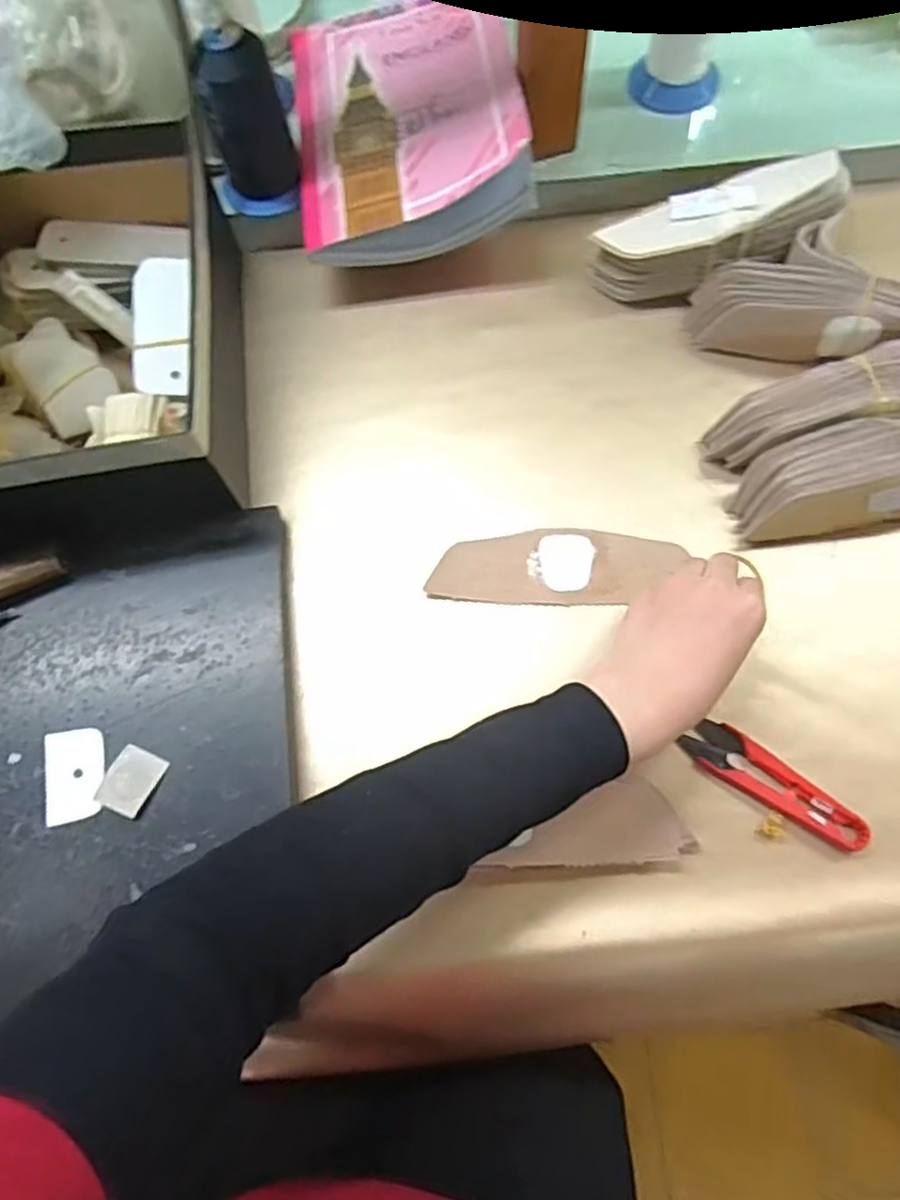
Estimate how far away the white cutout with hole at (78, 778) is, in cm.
42.9
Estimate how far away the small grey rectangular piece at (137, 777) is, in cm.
42.4
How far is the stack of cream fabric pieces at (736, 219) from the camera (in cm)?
52.2
